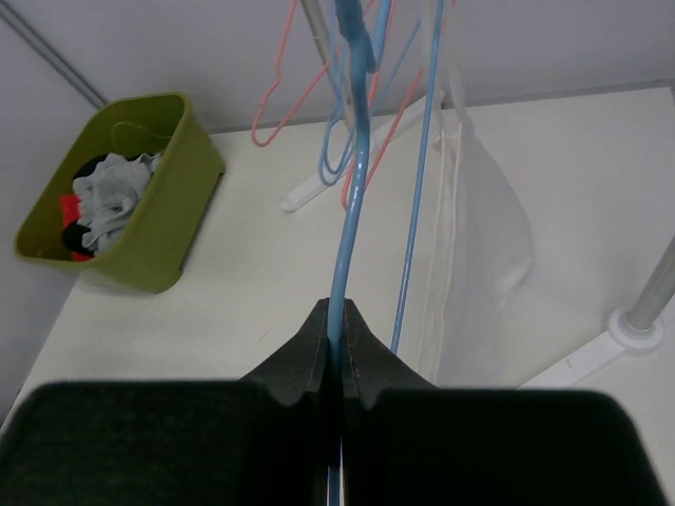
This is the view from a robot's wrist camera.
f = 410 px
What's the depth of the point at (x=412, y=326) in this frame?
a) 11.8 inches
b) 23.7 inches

b

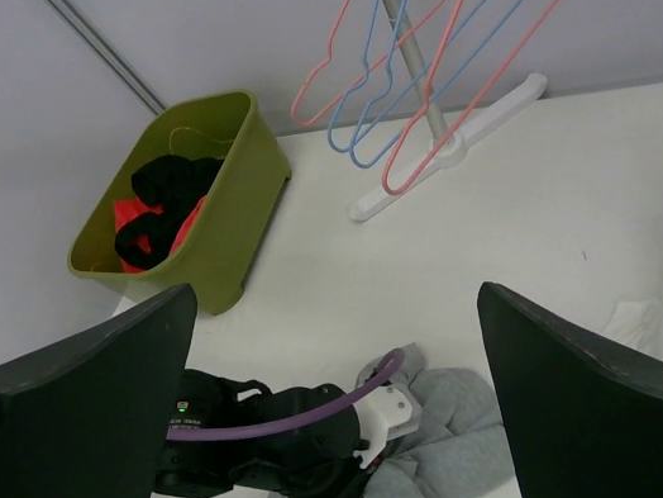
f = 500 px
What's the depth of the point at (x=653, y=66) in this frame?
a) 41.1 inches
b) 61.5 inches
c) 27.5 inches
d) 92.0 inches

c

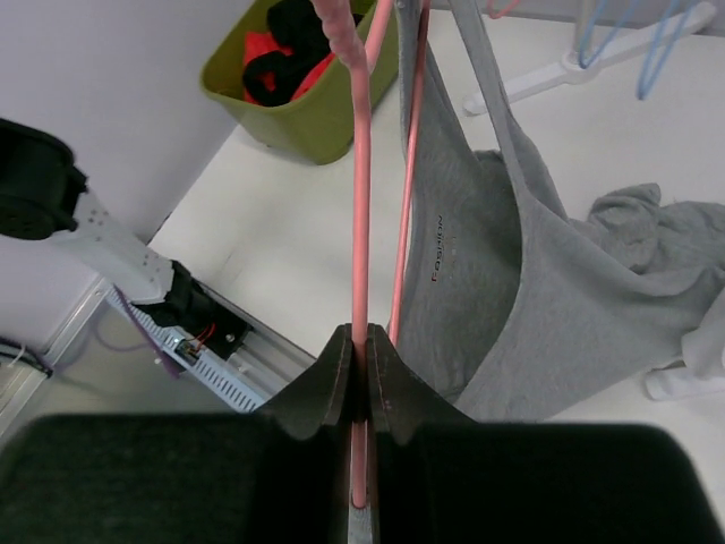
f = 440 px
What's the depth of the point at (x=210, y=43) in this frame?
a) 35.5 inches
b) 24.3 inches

a

